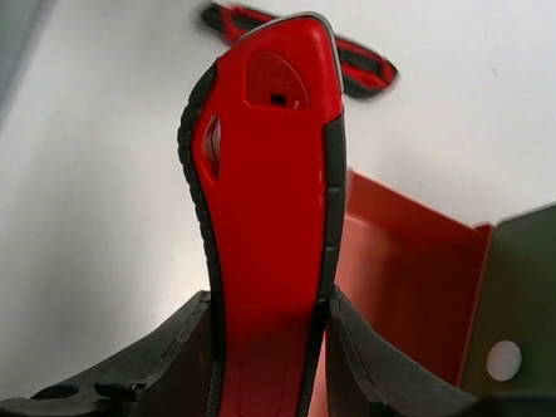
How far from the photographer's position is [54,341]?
0.285 meters

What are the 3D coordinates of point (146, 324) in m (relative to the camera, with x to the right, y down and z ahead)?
(-0.082, 0.073, 0.304)

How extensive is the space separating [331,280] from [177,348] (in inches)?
1.96

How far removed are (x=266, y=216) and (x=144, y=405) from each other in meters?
0.059

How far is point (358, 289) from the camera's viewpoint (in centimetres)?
35.6

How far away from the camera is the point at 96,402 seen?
6.6 cm

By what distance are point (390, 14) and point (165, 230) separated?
0.273m

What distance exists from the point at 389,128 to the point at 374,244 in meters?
0.099

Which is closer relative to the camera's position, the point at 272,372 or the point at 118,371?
the point at 118,371

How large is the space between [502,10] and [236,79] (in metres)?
0.468

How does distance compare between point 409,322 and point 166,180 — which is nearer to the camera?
point 166,180

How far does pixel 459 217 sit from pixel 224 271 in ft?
1.064

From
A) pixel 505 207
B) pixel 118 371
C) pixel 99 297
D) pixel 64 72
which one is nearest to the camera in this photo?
pixel 118 371

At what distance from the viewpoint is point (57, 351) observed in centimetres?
28.4

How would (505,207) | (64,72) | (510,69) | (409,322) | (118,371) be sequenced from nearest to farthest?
(118,371) → (64,72) → (409,322) → (505,207) → (510,69)

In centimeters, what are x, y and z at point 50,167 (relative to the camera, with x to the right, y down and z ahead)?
(-14.1, -2.5, 31.0)

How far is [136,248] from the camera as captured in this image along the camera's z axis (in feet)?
1.029

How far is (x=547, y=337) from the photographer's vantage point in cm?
23.7

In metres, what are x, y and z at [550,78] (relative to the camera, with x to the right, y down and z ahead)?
(0.269, -0.128, 0.486)

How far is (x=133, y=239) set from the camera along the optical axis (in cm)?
31.5

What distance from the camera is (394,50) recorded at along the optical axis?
1.396ft

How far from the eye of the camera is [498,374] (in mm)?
250

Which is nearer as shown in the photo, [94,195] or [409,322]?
[94,195]
